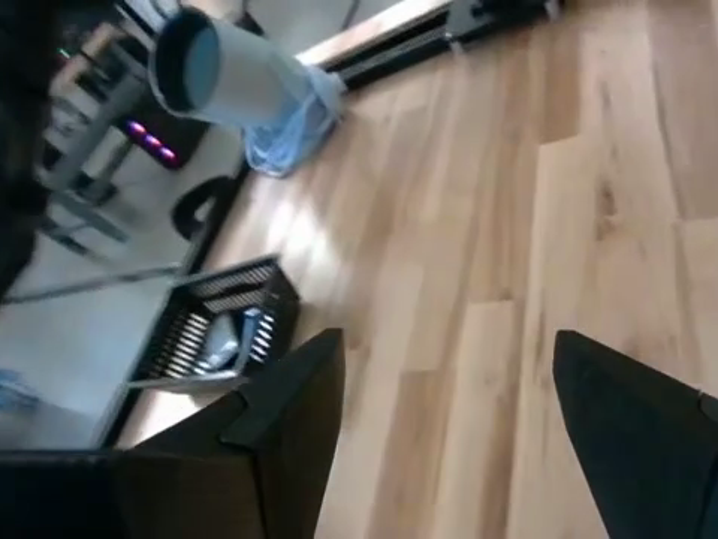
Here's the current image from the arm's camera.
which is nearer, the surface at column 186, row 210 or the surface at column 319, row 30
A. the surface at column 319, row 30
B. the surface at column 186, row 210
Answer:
B. the surface at column 186, row 210
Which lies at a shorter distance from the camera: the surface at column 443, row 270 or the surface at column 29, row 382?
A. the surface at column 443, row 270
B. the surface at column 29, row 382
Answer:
A. the surface at column 443, row 270
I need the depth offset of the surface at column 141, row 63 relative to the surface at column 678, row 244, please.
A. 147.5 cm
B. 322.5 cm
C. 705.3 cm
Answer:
B. 322.5 cm
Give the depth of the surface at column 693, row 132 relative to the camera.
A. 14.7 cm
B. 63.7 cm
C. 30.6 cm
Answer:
C. 30.6 cm
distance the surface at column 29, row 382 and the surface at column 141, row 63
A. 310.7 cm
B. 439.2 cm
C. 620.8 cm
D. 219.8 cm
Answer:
D. 219.8 cm
